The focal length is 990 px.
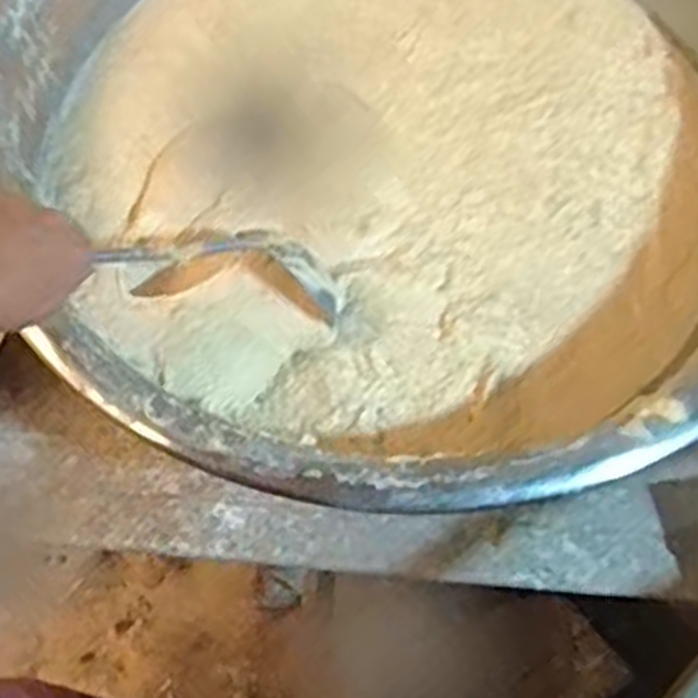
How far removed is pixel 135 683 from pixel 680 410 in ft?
3.07

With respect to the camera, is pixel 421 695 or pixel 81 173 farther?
pixel 421 695

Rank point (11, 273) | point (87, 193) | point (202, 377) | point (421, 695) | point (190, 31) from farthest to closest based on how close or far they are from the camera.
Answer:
point (421, 695), point (190, 31), point (87, 193), point (202, 377), point (11, 273)

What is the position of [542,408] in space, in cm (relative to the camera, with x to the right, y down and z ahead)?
(12.9, 4.1, 69.2)

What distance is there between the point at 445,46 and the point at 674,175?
20.5 cm

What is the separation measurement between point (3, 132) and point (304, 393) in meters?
0.27

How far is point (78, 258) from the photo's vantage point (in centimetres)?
52.3

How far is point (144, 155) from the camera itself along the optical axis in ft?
2.50

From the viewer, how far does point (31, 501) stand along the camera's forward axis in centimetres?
72.6

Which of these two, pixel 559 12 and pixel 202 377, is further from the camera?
pixel 559 12

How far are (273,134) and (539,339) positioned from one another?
257 mm

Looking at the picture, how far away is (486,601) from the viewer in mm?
1258

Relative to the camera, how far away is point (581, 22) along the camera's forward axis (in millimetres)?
828

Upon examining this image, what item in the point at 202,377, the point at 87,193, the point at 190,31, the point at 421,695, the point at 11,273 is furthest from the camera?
the point at 421,695

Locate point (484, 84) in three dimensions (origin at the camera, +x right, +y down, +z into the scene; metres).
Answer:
(0.105, -0.208, 0.803)

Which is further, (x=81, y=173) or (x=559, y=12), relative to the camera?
(x=559, y=12)

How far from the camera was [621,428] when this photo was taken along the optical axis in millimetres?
571

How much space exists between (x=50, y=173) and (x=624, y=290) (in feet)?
1.39

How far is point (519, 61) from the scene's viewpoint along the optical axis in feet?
2.66

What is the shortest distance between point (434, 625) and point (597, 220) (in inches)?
26.81

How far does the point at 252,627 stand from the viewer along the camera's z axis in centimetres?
130.9

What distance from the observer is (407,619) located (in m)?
1.28

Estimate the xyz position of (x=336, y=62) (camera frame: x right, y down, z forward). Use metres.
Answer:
(-0.012, -0.230, 0.808)
